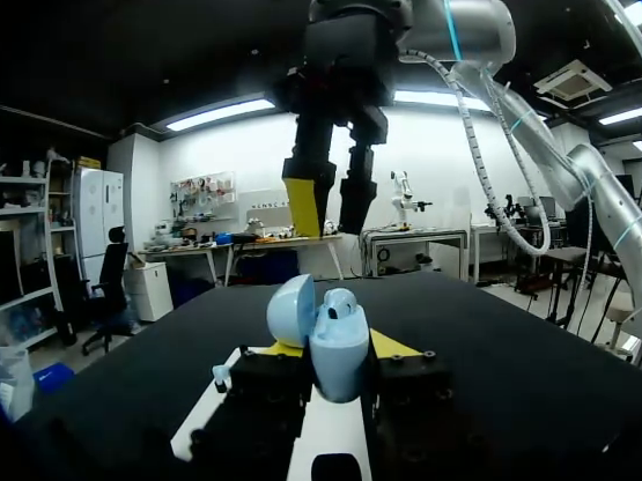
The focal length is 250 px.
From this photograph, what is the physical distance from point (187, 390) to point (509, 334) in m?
0.417

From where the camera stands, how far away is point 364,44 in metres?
0.126

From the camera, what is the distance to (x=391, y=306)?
438mm

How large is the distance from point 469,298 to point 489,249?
3.206 m

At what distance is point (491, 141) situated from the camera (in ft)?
9.169

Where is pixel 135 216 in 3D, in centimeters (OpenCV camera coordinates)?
(-265.5, -33.0, 273.6)

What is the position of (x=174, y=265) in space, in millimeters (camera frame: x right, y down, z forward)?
(-2104, 350, 3022)

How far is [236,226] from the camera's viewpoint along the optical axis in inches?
122.96

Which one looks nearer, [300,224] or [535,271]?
[300,224]

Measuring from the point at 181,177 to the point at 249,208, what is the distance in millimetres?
1323

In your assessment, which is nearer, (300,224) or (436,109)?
(300,224)

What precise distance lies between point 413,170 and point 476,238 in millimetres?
1182

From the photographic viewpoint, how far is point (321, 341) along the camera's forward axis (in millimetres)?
84

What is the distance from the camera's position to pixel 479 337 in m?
0.265

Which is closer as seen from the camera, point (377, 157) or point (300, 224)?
point (300, 224)

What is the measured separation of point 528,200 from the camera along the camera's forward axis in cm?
269.7

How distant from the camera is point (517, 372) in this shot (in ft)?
0.548

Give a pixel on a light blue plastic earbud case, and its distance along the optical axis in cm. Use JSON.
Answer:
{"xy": [339, 353], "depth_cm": 7.9}
